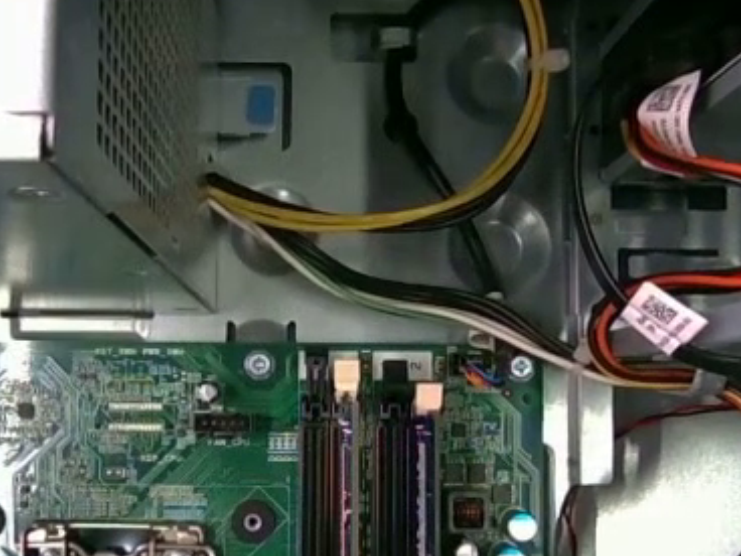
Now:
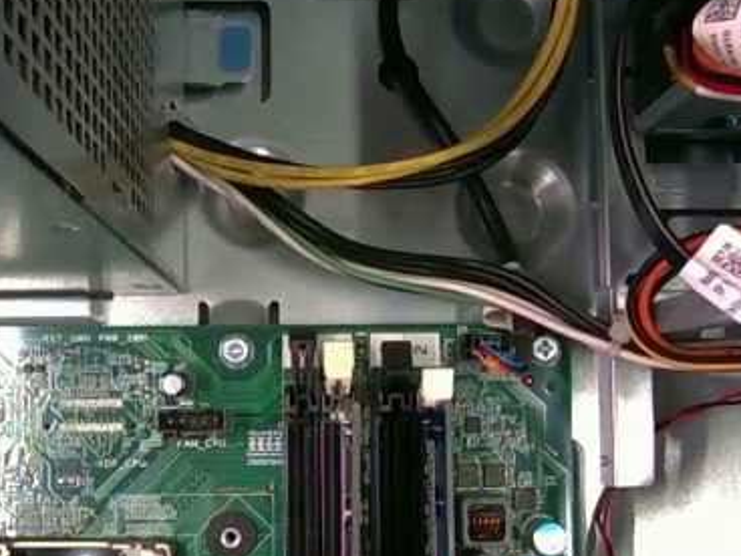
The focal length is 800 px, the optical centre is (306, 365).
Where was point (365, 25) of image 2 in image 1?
[373, 84]
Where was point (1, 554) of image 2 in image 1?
[58, 534]
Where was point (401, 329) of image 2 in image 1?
[400, 348]
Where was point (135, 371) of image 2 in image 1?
[174, 380]
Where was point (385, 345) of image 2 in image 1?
[386, 363]
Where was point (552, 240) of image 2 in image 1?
[531, 272]
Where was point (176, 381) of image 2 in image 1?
[210, 390]
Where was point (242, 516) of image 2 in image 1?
[263, 504]
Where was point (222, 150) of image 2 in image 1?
[252, 197]
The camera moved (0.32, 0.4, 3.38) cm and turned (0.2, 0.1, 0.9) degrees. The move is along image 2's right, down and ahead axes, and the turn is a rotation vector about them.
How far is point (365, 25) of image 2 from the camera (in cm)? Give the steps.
Same point in image 1: (373, 84)
Lens distortion: small
Without the rotation = (373, 84) rotated by (-0.2, -0.1, -0.9) degrees = (367, 86)
Shift in y = 86 - 25 = 61 px
Pixels from centre = 86 - 365 = -279 px
Depth = (focal length * move down - pixels from centre * move ahead) / shift = (800 * 0.4 - (-279) * 3.38) / 61 = (320 - (-943.02)) / 61 = 1263.02 / 61 = 20.7 cm
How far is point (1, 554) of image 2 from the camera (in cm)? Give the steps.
Same point in image 1: (58, 534)
Lens distortion: small
Without the rotation = (58, 534) rotated by (-0.2, -0.1, -0.9) degrees = (59, 541)
Shift in x = 59 - 1 = 58 px
Pixels from centre = 59 - 306 = -247 px
Depth = (focal length * move right - pixels from centre * move ahead) / shift = (800 * 0.32 - (-247) * 3.38) / 58 = (256 - (-834.86)) / 58 = 1090.86 / 58 = 18.8 cm
